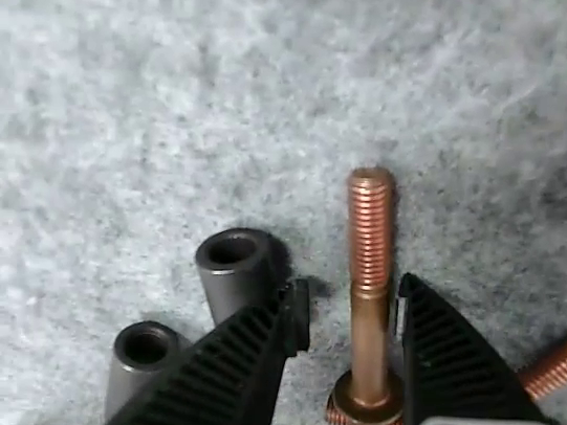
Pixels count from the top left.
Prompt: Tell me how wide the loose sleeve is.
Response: 0.023 m

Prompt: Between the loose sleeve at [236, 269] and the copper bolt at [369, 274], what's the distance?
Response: 0.032 m

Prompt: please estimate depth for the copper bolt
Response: 0.116 m

